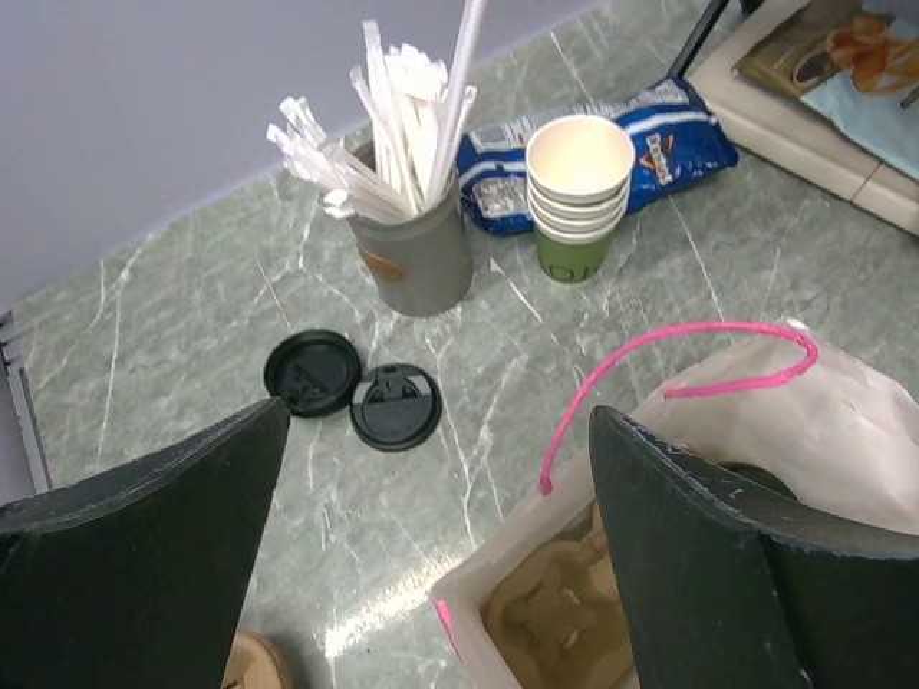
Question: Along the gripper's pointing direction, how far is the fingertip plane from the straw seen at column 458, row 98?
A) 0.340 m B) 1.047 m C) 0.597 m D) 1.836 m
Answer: A

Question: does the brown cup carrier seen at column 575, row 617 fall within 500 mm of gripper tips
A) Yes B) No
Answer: A

